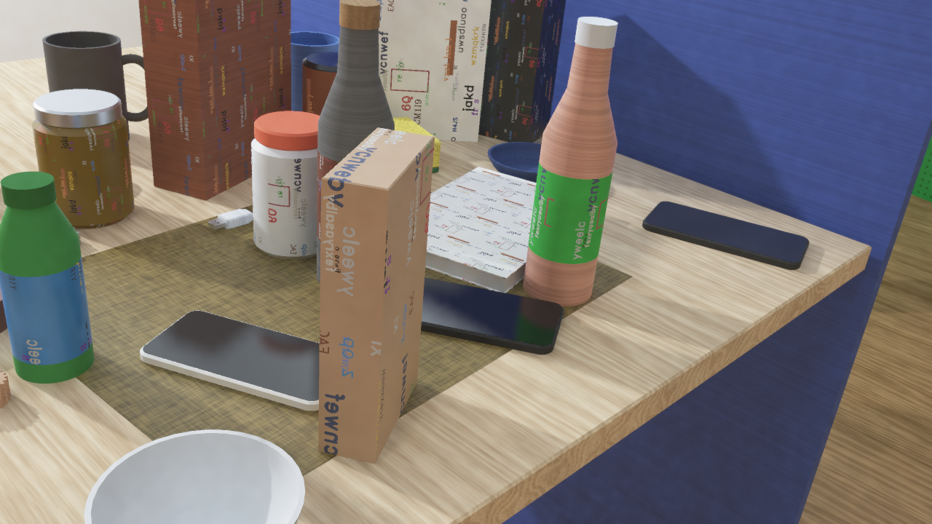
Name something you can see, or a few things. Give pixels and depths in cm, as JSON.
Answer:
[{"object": "phone", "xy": [490, 316], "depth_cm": 69.5}]

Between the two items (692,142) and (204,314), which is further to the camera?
(692,142)

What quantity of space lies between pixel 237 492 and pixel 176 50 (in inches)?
18.59

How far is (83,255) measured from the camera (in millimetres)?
746

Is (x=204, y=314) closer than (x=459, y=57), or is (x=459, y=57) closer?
(x=204, y=314)

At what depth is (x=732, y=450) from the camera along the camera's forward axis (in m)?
1.12

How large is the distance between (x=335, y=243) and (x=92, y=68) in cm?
57.9

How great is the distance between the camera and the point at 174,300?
692 millimetres

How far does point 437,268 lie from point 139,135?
45.0 cm

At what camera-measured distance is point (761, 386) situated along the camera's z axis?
1.07 m

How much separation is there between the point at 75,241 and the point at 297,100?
521 mm

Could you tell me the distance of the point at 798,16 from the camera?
915mm

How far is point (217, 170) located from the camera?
2.853 feet

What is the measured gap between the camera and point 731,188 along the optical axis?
3.358 feet

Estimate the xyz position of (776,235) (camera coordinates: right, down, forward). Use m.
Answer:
(0.316, -0.027, 0.890)

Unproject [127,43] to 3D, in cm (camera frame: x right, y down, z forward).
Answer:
(-127.6, -82.4, 329.6)

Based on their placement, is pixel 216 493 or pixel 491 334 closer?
pixel 216 493

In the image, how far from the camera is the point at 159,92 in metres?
0.83
